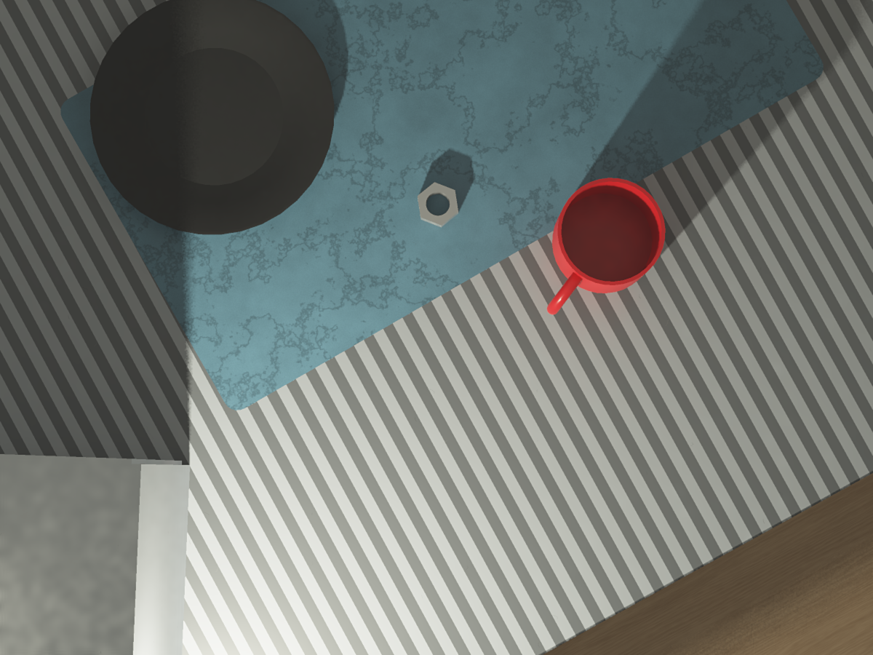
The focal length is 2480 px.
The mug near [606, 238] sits 211 cm from the camera.
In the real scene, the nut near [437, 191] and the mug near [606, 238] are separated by 15 cm, point to point.
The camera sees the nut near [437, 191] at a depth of 210 cm.
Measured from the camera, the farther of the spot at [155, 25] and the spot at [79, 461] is the spot at [155, 25].
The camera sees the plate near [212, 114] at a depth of 211 cm.
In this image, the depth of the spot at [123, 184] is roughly 209 cm.
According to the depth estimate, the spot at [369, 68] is 212 cm from the camera.
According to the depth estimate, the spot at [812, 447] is 210 cm from the camera.
